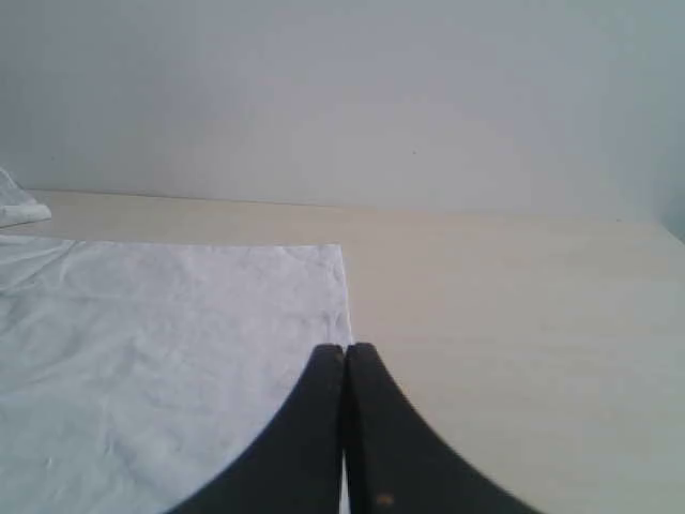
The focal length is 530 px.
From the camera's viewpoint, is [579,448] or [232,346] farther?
[232,346]

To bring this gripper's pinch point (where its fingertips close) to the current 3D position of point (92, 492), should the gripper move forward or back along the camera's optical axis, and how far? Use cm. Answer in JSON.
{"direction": "forward", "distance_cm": 19.9}

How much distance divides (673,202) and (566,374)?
38.1 cm

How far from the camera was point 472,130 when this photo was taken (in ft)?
2.082

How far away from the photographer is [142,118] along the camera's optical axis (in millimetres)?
640

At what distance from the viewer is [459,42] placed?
0.580 metres

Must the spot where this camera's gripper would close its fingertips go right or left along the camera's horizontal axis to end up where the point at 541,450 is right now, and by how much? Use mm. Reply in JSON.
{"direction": "right", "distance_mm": 135}

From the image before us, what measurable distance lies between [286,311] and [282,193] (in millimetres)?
239

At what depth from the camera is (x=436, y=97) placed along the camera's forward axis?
2.017 feet

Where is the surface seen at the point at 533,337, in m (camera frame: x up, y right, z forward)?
(-0.090, 0.171, 0.472)

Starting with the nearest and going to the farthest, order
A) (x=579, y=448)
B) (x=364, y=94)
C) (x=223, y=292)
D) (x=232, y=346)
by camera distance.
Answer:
1. (x=579, y=448)
2. (x=232, y=346)
3. (x=223, y=292)
4. (x=364, y=94)

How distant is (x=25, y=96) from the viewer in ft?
2.064

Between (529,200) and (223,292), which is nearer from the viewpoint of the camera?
(223,292)

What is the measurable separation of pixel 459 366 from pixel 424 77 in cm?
33.3

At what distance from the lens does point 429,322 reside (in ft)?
1.579

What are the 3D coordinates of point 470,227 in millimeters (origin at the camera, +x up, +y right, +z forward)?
(11, 162, 661)

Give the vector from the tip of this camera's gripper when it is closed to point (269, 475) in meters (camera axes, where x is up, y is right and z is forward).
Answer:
(0.003, -0.011, -0.052)

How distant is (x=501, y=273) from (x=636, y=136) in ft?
0.817

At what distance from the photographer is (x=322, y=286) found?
1.723 feet

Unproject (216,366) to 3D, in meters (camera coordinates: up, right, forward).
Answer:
(-0.103, -0.098, 0.419)

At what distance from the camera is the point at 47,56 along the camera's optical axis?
0.603 meters

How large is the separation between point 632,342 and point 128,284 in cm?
46.6

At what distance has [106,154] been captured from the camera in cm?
66.7

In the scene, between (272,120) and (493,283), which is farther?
(272,120)

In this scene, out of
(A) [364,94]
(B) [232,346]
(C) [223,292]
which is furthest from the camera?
(A) [364,94]

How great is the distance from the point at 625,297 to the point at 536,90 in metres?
0.246

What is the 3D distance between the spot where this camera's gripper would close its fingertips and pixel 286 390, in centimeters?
29.5
